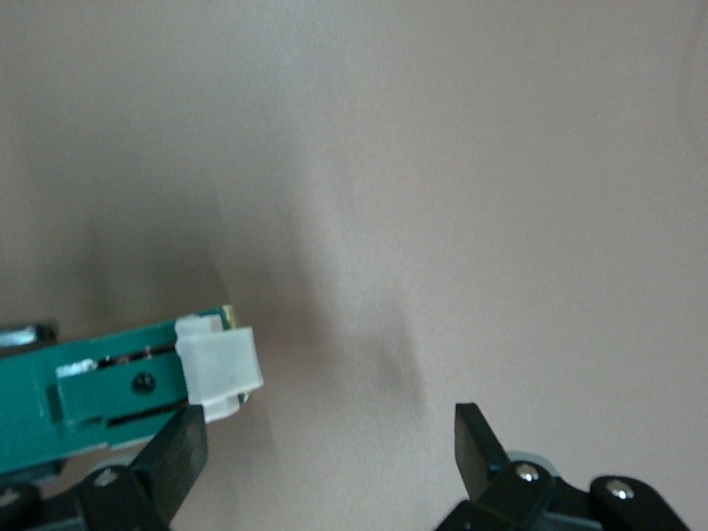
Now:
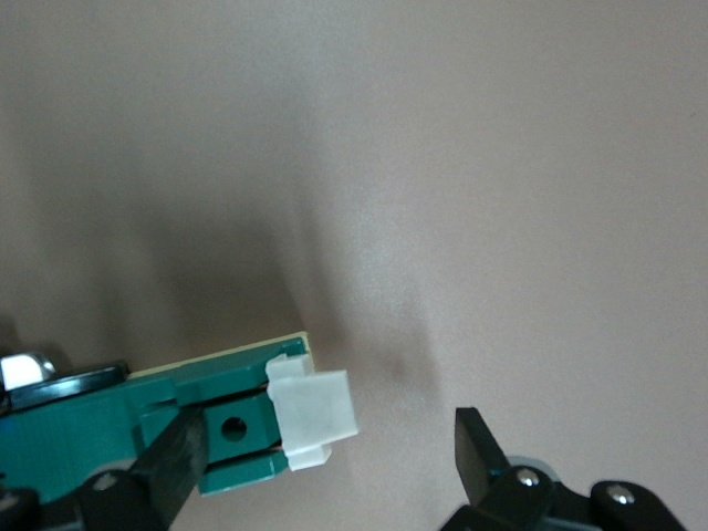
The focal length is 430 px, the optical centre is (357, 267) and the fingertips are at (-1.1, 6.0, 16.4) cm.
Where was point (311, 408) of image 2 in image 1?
[216, 362]
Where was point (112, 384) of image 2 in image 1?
[35, 347]
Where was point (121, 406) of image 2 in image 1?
[39, 366]
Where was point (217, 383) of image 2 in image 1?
[128, 340]
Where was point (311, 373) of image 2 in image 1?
[218, 330]
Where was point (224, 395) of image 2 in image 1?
[135, 352]
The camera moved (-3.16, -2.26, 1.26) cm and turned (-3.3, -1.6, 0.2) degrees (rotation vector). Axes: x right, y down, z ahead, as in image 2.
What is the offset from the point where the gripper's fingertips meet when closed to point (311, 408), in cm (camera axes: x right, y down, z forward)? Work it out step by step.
Match in image 1: (216, 362)
Lens distortion: small
Without the rotation = (216, 362) rotated by (3.3, 1.6, -0.2) degrees = (231, 336)
Shift in x = 231 - 311 = -80 px
Pixels from centre = 231 - 357 = -126 px
Depth = (focal length * move right - pixels from centre * move ahead) / shift = (430 * (-3.16) - (-126) * 1.26) / (-80) = (-1358.8 - (-158.76)) / (-80) = -1200.04 / (-80) = 15.0 cm
Right of the camera = (x - centre x) * depth / focal length = (311 - 357) * 15.0 / 430 = -1.6 cm
Down from the camera = (y - centre y) * depth / focal length = (408 - 267) * 15.0 / 430 = 4.9 cm
Offset = (right, down, depth) - fingertips = (-1.6, 4.9, 15.0) - (-1.1, 6.0, 16.4) = (-0.5, -1.1, -1.4) cm
Would the fingertips close on that exact spot? maybe
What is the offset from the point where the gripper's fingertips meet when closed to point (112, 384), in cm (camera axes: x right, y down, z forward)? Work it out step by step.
Match in image 1: (35, 347)
Lens distortion: small
Without the rotation = (35, 347) rotated by (3.3, 1.6, -0.2) degrees = (56, 321)
Shift in y = 321 - 384 = -63 px
Pixels from centre = 321 - 267 = 54 px
Depth = (focal length * move down - pixels from centre * move ahead) / shift = (430 * (-2.26) - 54 * 1.26) / (-63) = (-971.8 - 68.04) / (-63) = -1039.84 / (-63) = 16.5 cm
Right of the camera = (x - centre x) * depth / focal length = (112 - 357) * 16.5 / 430 = -9.4 cm
Down from the camera = (y - centre y) * depth / focal length = (384 - 267) * 16.5 / 430 = 4.5 cm
Offset = (right, down, depth) - fingertips = (-9.4, 4.5, 16.5) - (-1.1, 6.0, 16.4) = (-8.3, -1.5, 0.1) cm
Would the fingertips close on that exact spot? no
